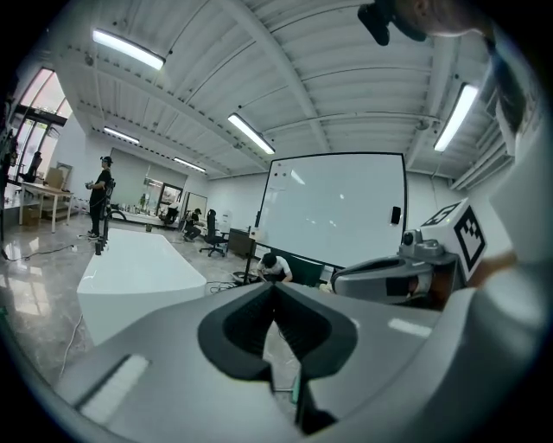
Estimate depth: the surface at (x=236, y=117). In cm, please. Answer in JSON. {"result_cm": 156}
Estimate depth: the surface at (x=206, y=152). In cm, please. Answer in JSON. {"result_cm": 338}
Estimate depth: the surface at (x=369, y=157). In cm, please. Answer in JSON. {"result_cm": 74}
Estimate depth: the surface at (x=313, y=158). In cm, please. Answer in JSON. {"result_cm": 98}
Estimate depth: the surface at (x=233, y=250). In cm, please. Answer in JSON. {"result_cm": 352}
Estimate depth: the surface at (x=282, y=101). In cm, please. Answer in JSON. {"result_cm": 147}
